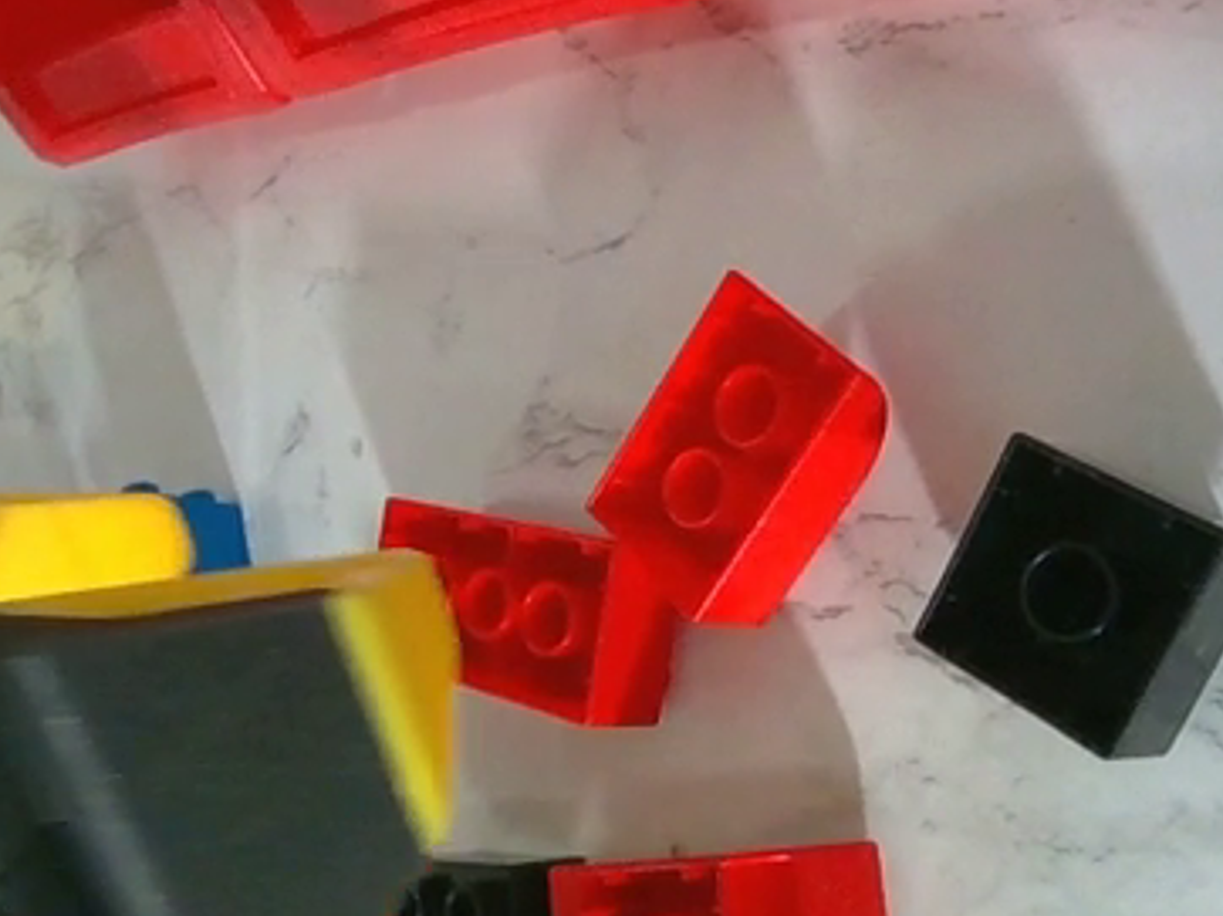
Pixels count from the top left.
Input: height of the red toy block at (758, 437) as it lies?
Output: 0.9 inches
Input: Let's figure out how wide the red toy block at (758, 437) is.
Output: 1.4 inches
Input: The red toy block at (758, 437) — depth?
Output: 8.2 inches
